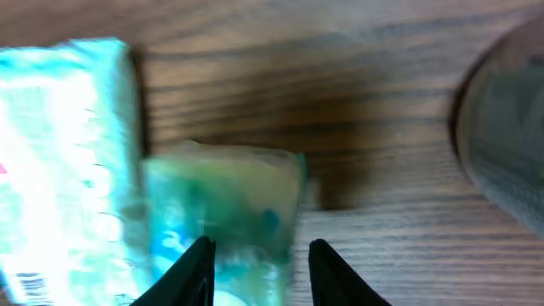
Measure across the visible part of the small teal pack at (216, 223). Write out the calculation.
Actual size: about 5.6 cm
Edges: (150, 217), (295, 232)
Size in pixels = sqrt((295 - 150)^2 + (232 - 217)^2) = 146 px
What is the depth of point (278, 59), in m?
0.10
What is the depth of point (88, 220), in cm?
10.4
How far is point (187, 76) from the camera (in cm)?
10.9
